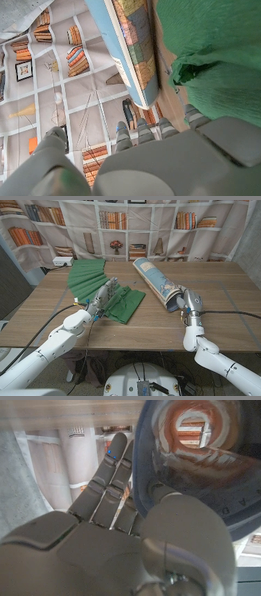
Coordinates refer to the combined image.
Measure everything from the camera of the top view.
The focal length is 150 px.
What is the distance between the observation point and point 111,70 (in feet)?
2.356

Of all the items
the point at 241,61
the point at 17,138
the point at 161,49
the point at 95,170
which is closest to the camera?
the point at 241,61

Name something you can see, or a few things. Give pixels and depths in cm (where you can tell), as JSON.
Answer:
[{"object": "tube", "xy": [123, 21]}, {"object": "paper", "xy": [248, 56], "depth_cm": 7.2}]

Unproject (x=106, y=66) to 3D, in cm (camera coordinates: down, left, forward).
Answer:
(-13.9, 11.8, 72.9)

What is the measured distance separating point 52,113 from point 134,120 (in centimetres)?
37.6

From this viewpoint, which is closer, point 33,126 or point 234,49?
point 234,49

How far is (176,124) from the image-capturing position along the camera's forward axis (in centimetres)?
44.9

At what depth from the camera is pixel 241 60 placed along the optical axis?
0.077 metres

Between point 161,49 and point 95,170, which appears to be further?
point 95,170

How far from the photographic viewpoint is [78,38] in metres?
0.804

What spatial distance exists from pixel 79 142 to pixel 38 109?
263 mm

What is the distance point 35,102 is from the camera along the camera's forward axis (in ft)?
2.323

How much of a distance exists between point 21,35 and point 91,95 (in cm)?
59.6

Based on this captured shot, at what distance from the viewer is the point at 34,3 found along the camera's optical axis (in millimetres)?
911

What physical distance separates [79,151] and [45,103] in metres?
0.277

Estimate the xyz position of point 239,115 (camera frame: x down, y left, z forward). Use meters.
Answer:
(0.017, -0.115, 0.172)

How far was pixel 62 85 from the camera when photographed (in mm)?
722

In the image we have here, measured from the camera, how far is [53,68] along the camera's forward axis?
0.763m
